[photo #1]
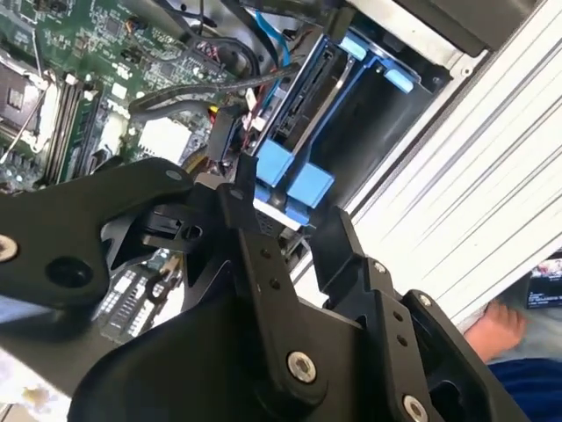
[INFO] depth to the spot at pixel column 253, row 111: 0.286 m.
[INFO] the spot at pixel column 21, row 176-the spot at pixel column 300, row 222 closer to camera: The spot at pixel column 300, row 222.
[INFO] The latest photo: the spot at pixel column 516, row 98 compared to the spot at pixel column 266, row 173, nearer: The spot at pixel column 266, row 173.
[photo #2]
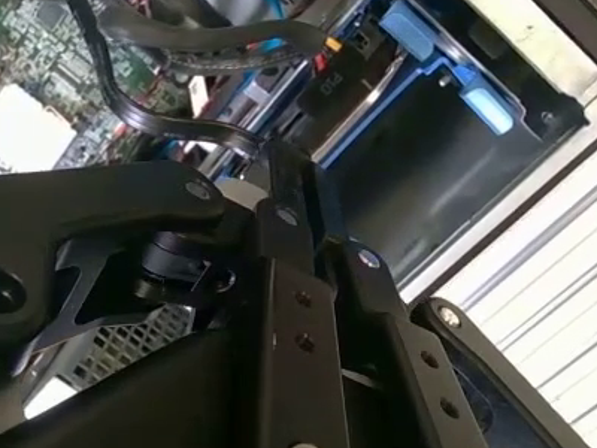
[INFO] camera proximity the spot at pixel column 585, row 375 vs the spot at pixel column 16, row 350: The spot at pixel column 16, row 350.
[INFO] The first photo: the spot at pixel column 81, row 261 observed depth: 0.069 m.
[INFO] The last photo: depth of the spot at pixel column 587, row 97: 0.158 m.
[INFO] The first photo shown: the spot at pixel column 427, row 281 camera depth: 0.438 m.
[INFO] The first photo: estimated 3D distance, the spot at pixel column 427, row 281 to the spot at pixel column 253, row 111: 0.310 m.
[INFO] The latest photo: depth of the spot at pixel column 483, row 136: 0.218 m.
